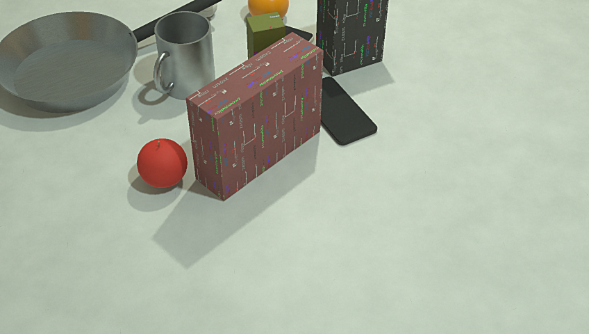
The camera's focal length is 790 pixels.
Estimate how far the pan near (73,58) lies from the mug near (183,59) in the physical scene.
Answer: 0.25 m
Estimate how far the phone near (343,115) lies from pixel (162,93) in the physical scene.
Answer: 0.30 m
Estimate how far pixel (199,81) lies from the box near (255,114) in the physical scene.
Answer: 0.22 m
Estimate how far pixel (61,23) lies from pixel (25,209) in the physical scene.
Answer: 0.41 m
